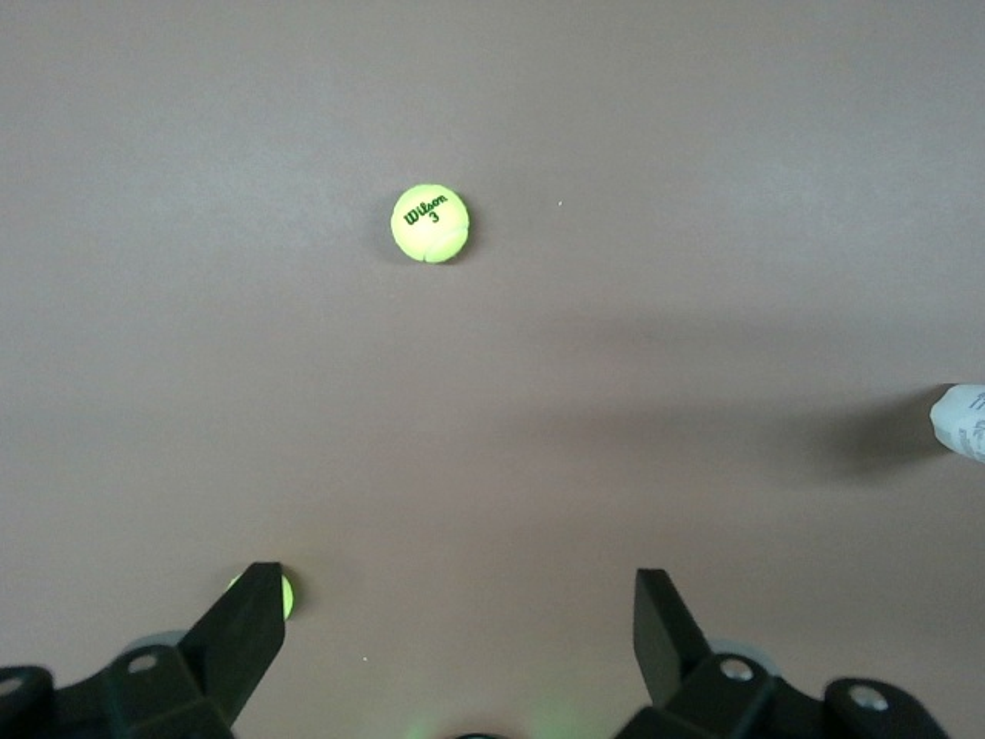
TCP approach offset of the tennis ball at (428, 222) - 14.1 in.
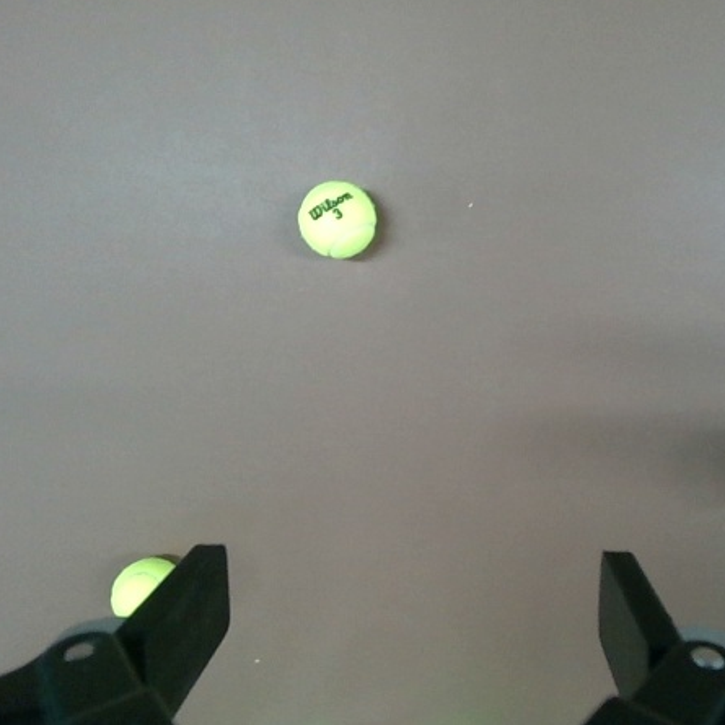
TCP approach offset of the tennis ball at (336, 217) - 15.5 in.
